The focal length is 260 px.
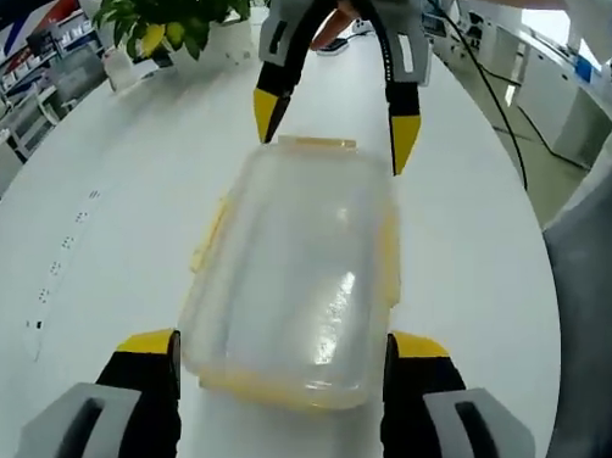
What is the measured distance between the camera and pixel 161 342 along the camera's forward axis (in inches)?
3.46

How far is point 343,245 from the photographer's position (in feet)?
0.675

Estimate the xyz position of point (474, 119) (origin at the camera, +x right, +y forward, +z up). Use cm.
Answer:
(28.4, 33.2, 17.3)

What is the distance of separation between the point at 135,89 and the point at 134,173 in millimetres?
429

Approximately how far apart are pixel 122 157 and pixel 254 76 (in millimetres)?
298

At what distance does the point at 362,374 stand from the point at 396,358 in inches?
3.23

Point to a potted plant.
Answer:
(172, 0)

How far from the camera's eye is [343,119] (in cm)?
33.1

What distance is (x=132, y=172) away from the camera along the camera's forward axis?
30.6cm

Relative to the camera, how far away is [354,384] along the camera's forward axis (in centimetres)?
15.0

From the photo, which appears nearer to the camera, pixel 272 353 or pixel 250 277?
pixel 272 353

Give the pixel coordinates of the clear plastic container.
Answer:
[300, 266]

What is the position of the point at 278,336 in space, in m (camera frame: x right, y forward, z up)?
(-0.018, 0.170, -0.076)

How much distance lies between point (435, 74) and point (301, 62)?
0.445 metres

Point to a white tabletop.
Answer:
(56, 206)

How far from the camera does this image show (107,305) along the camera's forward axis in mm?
196

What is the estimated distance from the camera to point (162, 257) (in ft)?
0.743

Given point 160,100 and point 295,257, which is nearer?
point 295,257

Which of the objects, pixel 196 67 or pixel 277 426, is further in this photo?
pixel 196 67

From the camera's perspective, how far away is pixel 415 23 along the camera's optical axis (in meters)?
0.112
